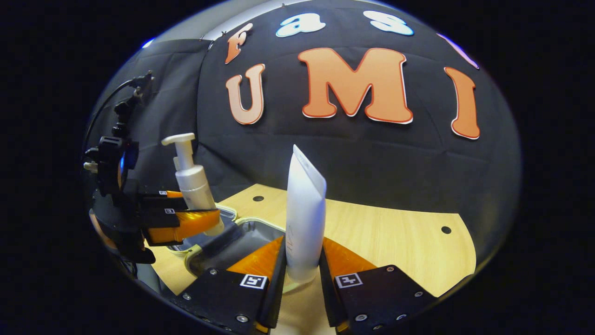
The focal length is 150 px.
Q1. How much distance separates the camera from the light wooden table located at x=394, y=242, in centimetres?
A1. The light wooden table located at x=394, y=242 sits about 34.8 centimetres away.

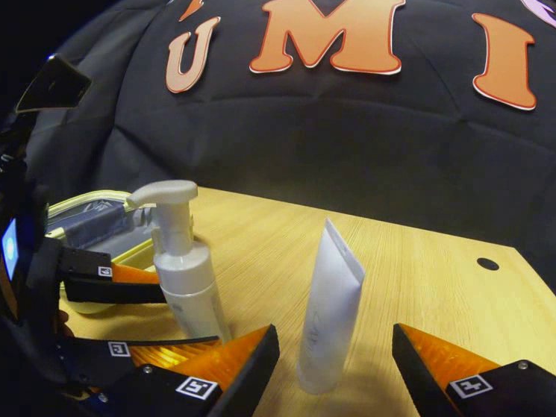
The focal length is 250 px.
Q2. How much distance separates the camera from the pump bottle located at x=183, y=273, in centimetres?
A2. The pump bottle located at x=183, y=273 sits about 14.9 centimetres away.

